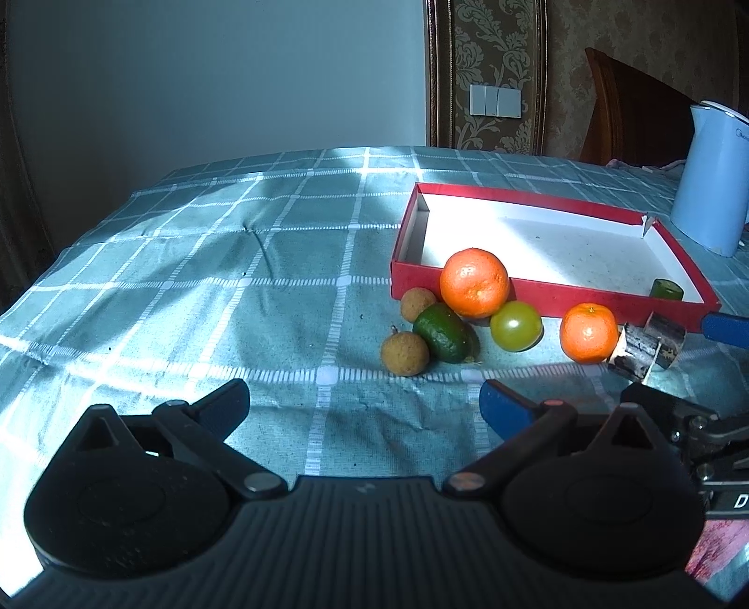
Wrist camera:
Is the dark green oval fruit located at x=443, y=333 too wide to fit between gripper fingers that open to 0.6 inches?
yes
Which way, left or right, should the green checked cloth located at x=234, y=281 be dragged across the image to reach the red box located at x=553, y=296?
right
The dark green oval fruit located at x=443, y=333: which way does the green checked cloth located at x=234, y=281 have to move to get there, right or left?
right
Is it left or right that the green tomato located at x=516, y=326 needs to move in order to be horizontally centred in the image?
left
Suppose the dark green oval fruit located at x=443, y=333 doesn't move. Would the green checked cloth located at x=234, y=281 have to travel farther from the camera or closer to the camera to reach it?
closer
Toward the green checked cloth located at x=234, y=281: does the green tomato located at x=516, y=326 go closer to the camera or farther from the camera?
farther
